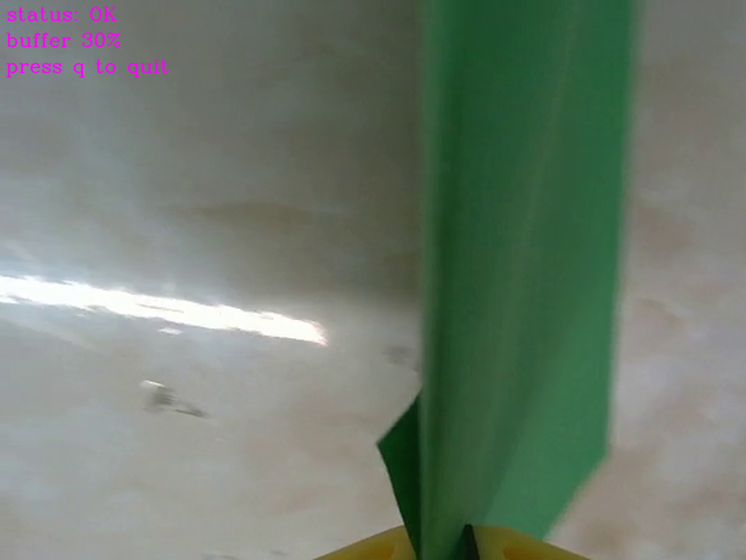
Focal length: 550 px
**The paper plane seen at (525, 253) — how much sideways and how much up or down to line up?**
About 17 mm to the right and 36 mm up.

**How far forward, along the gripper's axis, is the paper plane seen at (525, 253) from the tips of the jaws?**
The paper plane seen at (525, 253) is 55 mm ahead.

